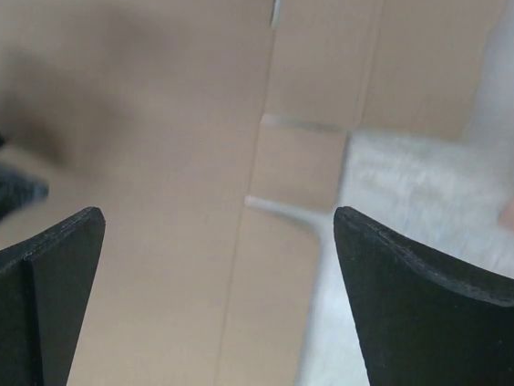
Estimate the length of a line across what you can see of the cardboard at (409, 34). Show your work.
Real span: about 12.8 cm
Opposite edges: (279, 17), (484, 45)
Span in pixels = sqrt((484 - 279)^2 + (45 - 17)^2) = 207 px
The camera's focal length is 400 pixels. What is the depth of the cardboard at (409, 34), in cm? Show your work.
Depth = focal length * real span / span in pixels = 400 * 12.8 / 207 = 24.7 cm
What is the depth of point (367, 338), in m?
0.117
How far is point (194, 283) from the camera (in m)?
0.300
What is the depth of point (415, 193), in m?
0.262
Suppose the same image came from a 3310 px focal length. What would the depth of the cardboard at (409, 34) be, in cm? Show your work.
Depth = focal length * real span / span in pixels = 3310 * 12.8 / 207 = 204.7 cm
